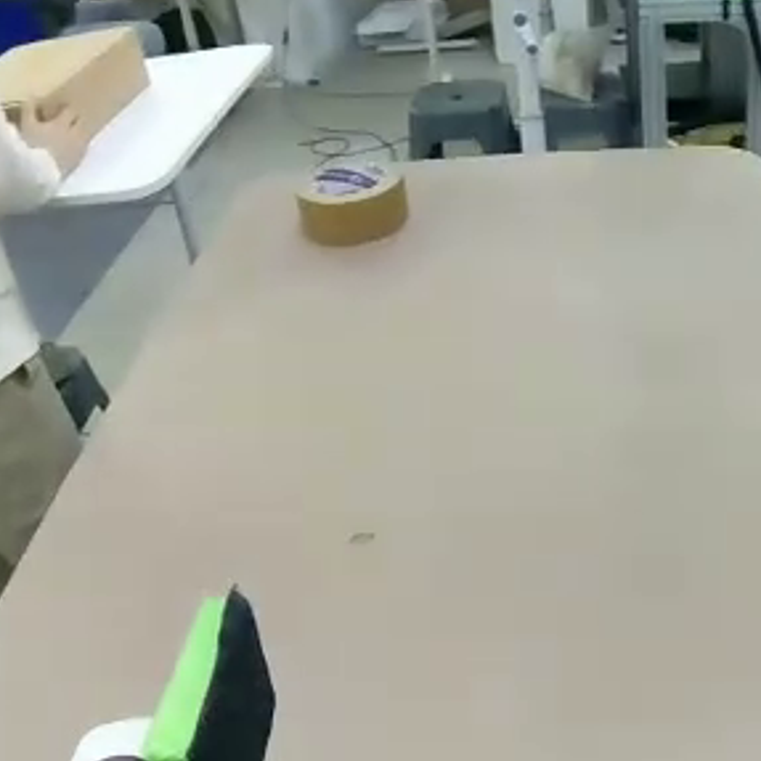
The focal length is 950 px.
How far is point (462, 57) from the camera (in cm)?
386.3
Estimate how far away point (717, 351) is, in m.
0.735
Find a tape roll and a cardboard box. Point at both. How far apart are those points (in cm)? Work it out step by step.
Tape roll: pixel (351, 205), depth ≈ 92.0 cm
Cardboard box: pixel (91, 72), depth ≈ 130.8 cm
Difference across the image ≈ 50.5 cm
Depth difference = 130.8 - 92.0 = 38.8 cm
Total distance = √(difference across the image² + depth difference²) = √(50.5² + 38.8²) = 63.7 cm
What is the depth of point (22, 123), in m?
1.210
